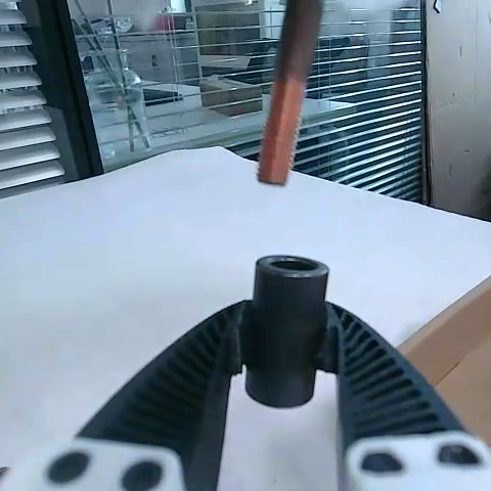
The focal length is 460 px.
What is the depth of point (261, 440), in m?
0.221
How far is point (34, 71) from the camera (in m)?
0.722
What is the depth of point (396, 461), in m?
0.075
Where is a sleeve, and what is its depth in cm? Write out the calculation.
Pixel: (284, 331)
Opposite edges: (280, 256), (290, 407)
Apparent size = sqrt((290 - 280)**2 + (407 - 256)**2) = 151 px
True size ~ 4.1 cm
Depth = focal length * true size / apparent size = 460 * 4.1 / 151 = 12.5 cm
